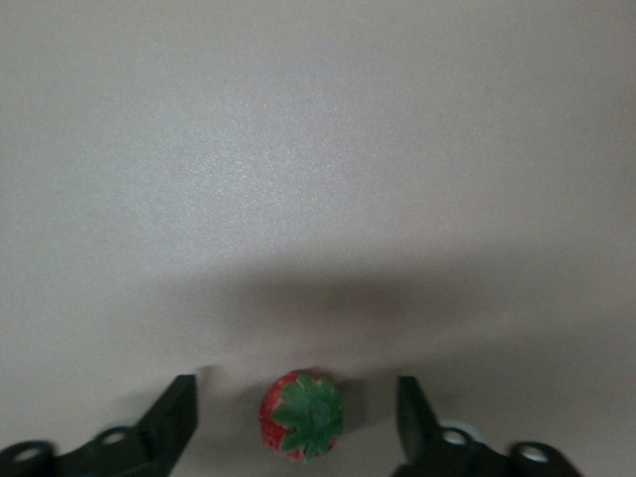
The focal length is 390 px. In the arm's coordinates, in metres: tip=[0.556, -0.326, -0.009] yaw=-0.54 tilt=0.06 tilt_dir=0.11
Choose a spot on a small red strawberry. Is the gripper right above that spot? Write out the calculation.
Small red strawberry: pixel (301, 407)
Where the gripper would land: (296, 388)
Offset right in the picture: about 0.003 m
Offset up in the picture: about 0.003 m
Picture right, in the arm's axes = (cos(yaw), sin(yaw)) = (cos(-0.54), sin(-0.54)) = (0.858, -0.514)
Picture up, in the arm's axes = (-sin(yaw), cos(yaw)) = (0.514, 0.858)
Move = offset right * picture right + offset up * picture up = 0.003 * (0.858, -0.514) + 0.003 * (0.514, 0.858) = (0.004, 0.001) m
Goal = tip + move = (0.556, -0.326) + (0.004, 0.001) = (0.560, -0.325) m
Distance to move = sqrt(0.004^2 + 0.001^2) = 0.004 m
Lined up (within 0.02 m)? 0.004 < 0.02, so yes
